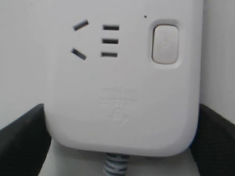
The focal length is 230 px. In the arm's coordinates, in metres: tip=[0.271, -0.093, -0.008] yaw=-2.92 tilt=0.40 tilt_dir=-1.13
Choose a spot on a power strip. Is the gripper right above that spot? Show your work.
Power strip: at (125, 84)
Spot straight below the gripper: (122, 130)
Gap right in the image ≈ 0.002 m
Gap up in the image ≈ 0.024 m
Image right, in the arm's axes = (cos(yaw), sin(yaw)) = (cos(-2.92), sin(-2.92)) = (-0.976, -0.220)
Image up, in the arm's axes = (-sin(yaw), cos(yaw)) = (0.220, -0.976)
Move = gap right · image right + gap up · image up = 0.002 · (-0.976, -0.220) + 0.024 · (0.220, -0.976) = (0.003, -0.024) m
Goal = tip + move = (0.271, -0.093) + (0.003, -0.024) = (0.274, -0.117) m
Distance to move = √(0.003² + (-0.024)²) = 0.024 m
Lined up (within 0.02 m)? 0.024 ≥ 0.02, so no
